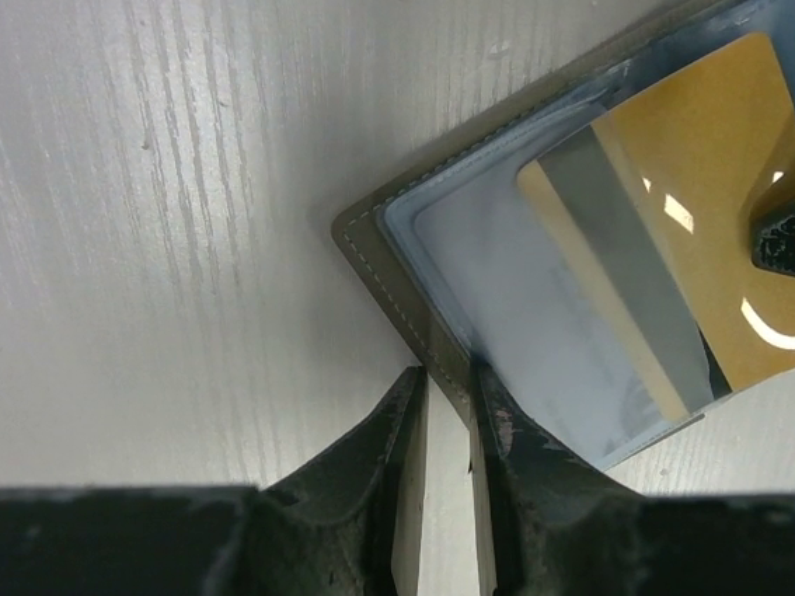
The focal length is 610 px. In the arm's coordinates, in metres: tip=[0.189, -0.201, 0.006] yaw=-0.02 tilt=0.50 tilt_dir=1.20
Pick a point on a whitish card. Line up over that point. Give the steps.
Whitish card: at (511, 290)
Spot straight below the gripper: (447, 372)
Gap right in the image ≈ 0.014 m
Gap up in the image ≈ 0.022 m
Image right, in the arm's axes = (cos(yaw), sin(yaw)) = (cos(-0.02), sin(-0.02)) = (1.000, -0.020)
Image up, in the arm's axes = (-sin(yaw), cos(yaw)) = (0.020, 1.000)
Move = gap right × image right + gap up × image up = 0.014 × (1.000, -0.020) + 0.022 × (0.020, 1.000) = (0.014, 0.022) m
Goal = tip + move = (0.189, -0.201) + (0.014, 0.022) = (0.203, -0.179) m
Distance to move = √(0.014² + 0.022²) = 0.026 m
Lined up to begin with (within 0.02 m)? 0.026 ≥ 0.02, so no
